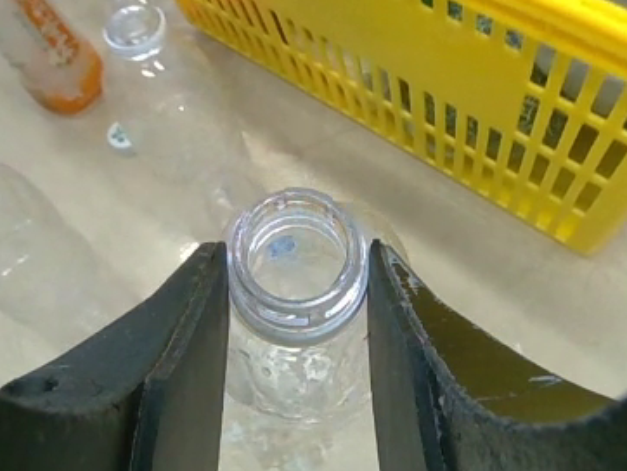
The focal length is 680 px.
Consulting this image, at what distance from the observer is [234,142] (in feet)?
1.380

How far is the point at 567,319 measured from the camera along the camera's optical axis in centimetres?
43.5

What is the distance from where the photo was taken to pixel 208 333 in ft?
0.364

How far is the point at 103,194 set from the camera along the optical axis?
52.4 centimetres

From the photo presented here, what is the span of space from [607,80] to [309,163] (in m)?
0.262

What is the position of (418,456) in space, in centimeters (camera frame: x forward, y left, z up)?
(8.0, -1.2, -2.5)

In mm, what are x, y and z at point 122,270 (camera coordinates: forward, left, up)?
(494, 138, -25)

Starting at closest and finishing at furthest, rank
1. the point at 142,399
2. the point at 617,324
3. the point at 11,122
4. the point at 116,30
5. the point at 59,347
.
the point at 142,399
the point at 116,30
the point at 617,324
the point at 59,347
the point at 11,122

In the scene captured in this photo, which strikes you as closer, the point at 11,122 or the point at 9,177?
the point at 9,177

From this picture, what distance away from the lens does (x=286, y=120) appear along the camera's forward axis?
0.529m

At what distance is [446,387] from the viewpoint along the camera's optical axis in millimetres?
75

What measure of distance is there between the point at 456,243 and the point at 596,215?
0.353 ft

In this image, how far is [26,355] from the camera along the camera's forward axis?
1.561ft

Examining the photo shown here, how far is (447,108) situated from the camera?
1.296 ft

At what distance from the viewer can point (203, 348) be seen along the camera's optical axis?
10.5 centimetres

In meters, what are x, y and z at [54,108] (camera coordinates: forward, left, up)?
(0.544, 0.211, 0.104)

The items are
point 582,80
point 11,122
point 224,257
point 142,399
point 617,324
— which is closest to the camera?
point 142,399

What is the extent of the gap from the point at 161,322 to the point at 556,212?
0.353 metres

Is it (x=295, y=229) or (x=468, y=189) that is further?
(x=468, y=189)

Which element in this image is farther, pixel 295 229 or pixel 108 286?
pixel 108 286

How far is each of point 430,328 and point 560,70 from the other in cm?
22.8

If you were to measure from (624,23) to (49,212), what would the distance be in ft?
0.946

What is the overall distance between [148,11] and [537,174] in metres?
0.232
